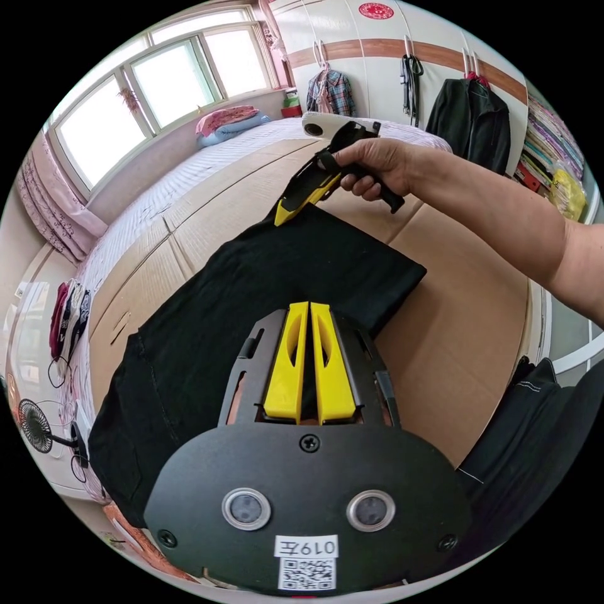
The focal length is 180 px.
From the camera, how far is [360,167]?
236 mm

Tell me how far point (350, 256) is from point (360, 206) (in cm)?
18.0

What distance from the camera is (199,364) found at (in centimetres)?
23.8

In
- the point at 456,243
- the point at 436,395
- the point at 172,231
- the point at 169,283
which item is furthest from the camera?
the point at 172,231

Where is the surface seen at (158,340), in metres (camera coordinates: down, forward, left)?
(0.065, 0.272, 0.283)

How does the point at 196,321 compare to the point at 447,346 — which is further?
the point at 196,321

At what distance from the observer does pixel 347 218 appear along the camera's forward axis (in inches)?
12.93

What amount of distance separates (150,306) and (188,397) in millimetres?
279

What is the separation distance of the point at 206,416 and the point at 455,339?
14.90 inches

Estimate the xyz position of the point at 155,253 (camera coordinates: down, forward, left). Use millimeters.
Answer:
(-184, 461, 509)

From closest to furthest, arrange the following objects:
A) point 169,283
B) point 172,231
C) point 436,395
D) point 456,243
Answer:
point 436,395, point 456,243, point 169,283, point 172,231

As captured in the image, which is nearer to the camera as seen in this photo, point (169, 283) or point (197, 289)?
point (197, 289)

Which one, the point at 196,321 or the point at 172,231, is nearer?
the point at 196,321

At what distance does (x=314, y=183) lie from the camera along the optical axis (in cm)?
25.8

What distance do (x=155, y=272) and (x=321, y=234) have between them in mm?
488

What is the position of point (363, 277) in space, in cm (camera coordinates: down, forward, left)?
(-4.0, 22.9, -8.0)

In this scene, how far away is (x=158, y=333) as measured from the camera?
10.93 inches

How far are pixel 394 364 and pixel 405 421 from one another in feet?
0.254

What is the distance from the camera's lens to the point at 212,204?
0.498 metres

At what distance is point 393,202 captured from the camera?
0.250 meters

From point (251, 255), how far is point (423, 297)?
0.285m

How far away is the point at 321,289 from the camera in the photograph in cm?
23.6

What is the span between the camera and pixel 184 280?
0.348 meters
